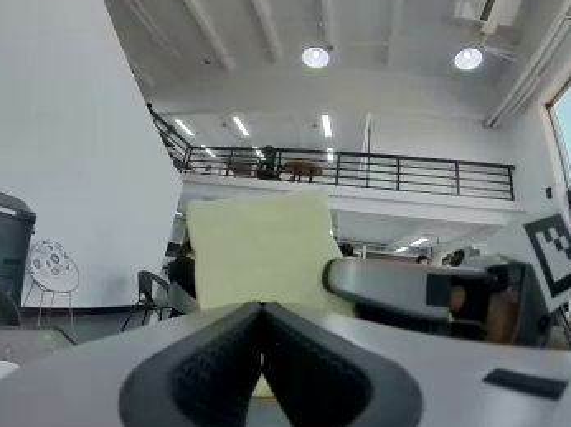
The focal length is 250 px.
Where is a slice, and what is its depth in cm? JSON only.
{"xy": [261, 251], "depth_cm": 16.2}
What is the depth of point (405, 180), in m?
4.89
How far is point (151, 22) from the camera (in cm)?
556.4
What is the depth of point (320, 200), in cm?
18.1
